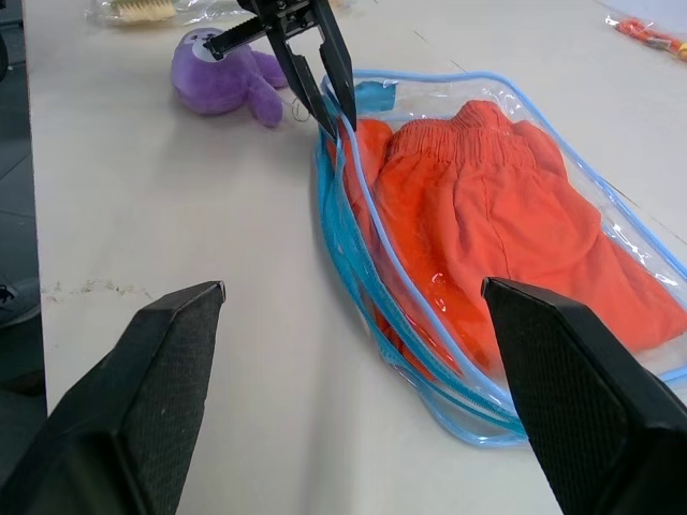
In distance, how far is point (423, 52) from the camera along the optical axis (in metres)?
0.48

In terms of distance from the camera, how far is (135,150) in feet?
1.01

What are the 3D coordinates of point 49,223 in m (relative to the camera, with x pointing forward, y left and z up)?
(0.252, 0.171, 0.021)

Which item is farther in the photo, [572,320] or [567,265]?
[567,265]

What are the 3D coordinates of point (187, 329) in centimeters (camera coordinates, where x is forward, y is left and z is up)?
(7.8, 2.7, -1.3)

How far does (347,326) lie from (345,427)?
0.175ft

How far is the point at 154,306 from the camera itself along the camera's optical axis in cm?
7.7

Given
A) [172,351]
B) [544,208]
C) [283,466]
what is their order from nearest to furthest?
[172,351], [283,466], [544,208]

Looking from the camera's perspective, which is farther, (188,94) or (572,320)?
(188,94)

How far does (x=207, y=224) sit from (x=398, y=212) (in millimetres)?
119

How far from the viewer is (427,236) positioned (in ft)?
0.78

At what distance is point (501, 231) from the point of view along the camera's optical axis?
243mm

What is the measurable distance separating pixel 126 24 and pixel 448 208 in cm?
40.7

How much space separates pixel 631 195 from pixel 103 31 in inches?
20.38

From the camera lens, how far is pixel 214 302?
0.10 metres

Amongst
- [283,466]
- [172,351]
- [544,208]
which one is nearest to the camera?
[172,351]

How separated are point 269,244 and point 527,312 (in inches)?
7.73

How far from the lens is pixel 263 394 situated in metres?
0.20

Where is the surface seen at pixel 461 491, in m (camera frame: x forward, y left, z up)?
(0.180, -0.053, -0.100)

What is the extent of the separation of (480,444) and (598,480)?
0.14m

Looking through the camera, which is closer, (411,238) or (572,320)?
(572,320)

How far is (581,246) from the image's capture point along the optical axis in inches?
9.65

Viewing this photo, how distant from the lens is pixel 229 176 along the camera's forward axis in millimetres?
298
